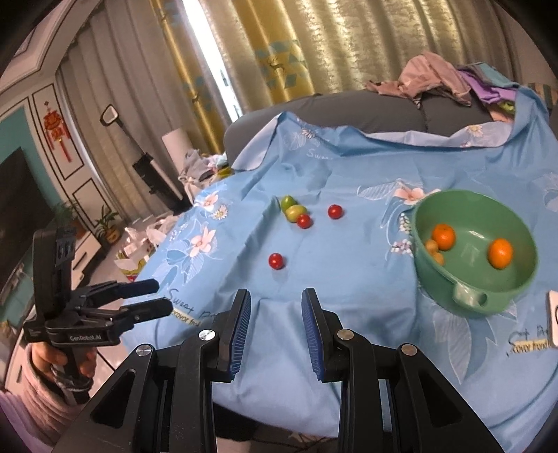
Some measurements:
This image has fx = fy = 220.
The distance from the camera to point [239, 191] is 24 inches.
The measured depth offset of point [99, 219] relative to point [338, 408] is 62 inches.
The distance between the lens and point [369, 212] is 15 inches.
